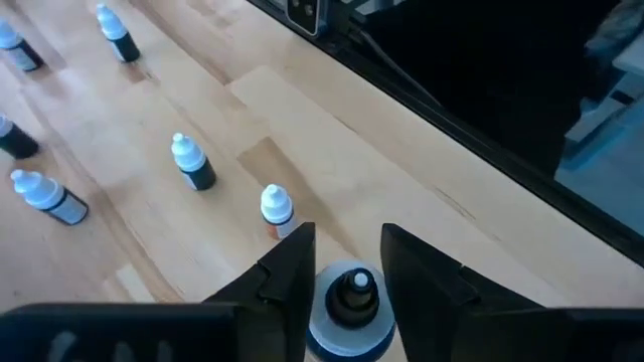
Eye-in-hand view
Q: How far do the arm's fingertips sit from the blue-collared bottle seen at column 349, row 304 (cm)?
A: 2.1 centimetres
